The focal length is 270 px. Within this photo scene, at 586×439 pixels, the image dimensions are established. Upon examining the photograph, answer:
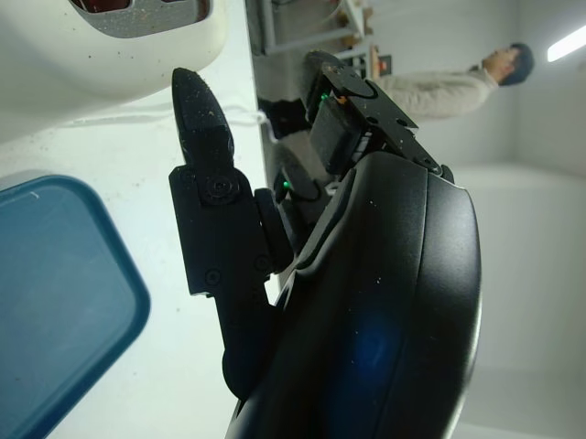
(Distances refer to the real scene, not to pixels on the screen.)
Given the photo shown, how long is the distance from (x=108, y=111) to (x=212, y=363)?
1.154 ft

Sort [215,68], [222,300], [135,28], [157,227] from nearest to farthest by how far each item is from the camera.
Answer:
[222,300] < [135,28] < [157,227] < [215,68]

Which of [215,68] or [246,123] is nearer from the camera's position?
[215,68]

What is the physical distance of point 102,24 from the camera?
0.09 m

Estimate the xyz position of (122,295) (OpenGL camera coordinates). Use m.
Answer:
(-0.155, -0.078, -0.265)

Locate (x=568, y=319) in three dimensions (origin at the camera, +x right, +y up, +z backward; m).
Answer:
(3.246, -1.196, -3.020)

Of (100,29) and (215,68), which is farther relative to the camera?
(215,68)

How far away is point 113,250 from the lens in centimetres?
25.6

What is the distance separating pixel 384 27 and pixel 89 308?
395.5 cm

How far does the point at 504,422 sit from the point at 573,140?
3.10m

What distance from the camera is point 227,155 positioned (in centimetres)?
8.2

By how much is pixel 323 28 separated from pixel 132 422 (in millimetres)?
2821

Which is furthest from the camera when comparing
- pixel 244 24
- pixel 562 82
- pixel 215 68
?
pixel 562 82

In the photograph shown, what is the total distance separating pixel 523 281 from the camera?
303.6 centimetres

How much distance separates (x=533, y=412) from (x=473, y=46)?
4.11 metres

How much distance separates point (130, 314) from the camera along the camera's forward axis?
27.4cm

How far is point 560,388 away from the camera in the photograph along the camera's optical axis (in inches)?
118.01

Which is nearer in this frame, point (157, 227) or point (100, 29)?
point (100, 29)

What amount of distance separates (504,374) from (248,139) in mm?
4461

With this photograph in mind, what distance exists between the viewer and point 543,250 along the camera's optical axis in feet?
9.60

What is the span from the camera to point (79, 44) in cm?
7.9

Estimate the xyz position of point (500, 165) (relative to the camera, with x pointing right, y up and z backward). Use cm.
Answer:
(265.1, 59.7, -333.3)

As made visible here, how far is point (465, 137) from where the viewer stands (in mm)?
3409
